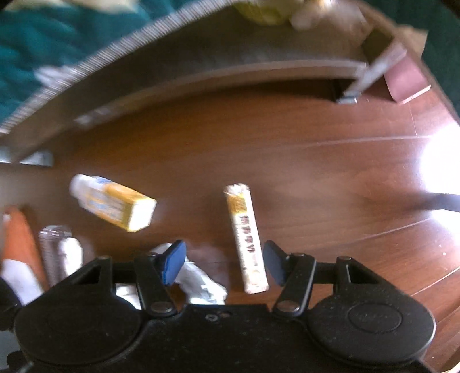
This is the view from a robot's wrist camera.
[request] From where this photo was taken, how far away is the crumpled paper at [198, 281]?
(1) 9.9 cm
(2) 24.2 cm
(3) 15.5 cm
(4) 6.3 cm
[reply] (2)
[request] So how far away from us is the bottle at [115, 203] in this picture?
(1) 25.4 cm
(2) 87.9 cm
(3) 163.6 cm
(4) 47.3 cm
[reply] (1)
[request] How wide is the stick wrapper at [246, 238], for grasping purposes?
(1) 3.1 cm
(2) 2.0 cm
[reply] (1)
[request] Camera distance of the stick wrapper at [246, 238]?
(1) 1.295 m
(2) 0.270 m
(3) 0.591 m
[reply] (2)
